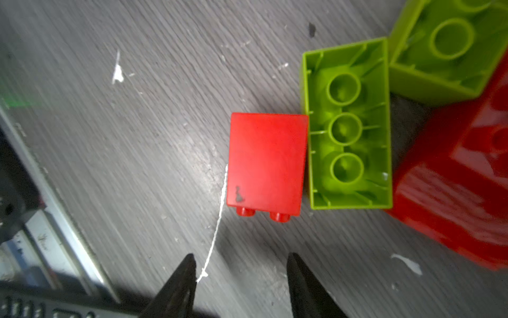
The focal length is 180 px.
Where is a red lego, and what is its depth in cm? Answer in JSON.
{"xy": [268, 138], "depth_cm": 7.2}
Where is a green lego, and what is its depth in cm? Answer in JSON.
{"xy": [344, 92], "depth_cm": 8.1}
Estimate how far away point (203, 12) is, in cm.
10.5
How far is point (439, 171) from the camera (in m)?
0.074
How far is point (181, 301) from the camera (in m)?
0.062
